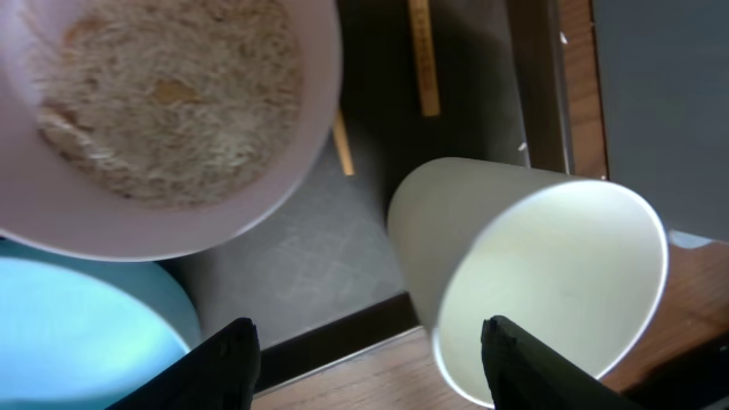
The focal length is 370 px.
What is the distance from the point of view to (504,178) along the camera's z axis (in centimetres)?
10.9

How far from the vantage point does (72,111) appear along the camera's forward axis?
0.13 m

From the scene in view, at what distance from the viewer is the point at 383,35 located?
15.0cm

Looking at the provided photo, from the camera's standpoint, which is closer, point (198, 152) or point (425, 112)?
point (198, 152)

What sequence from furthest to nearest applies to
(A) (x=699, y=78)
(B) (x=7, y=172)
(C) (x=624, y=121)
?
(C) (x=624, y=121) → (A) (x=699, y=78) → (B) (x=7, y=172)

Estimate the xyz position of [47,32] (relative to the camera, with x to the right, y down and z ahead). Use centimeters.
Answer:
(-10.4, -5.6, 11.9)

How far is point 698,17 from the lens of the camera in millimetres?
132

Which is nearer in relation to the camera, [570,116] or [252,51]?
[252,51]

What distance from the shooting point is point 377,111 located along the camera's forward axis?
0.16 meters

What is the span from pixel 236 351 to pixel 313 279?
0.305ft

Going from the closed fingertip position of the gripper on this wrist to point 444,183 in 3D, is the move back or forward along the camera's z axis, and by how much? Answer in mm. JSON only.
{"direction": "forward", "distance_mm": 34}

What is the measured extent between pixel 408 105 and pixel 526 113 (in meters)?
0.06

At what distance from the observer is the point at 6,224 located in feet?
0.33

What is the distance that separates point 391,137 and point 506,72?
0.06m

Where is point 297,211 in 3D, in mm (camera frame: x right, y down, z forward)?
(-31, 2, 166)

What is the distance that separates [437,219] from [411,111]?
0.07m

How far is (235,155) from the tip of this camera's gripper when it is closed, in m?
0.08

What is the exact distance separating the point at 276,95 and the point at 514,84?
108 mm

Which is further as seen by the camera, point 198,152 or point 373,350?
point 373,350

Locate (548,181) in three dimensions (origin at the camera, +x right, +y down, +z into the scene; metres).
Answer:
(0.046, -0.006, 0.094)

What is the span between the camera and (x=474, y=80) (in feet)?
0.54

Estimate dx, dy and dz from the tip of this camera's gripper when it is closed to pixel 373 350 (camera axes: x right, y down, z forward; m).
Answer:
(0.004, 0.044, 0.104)

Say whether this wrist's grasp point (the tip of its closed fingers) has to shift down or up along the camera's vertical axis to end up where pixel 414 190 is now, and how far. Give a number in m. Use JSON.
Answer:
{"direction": "up", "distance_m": 0.040}

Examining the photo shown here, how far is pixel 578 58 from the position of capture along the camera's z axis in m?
0.17

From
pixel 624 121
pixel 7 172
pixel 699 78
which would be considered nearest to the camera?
pixel 7 172

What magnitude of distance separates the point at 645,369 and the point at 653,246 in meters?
0.22

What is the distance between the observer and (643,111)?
0.544 ft
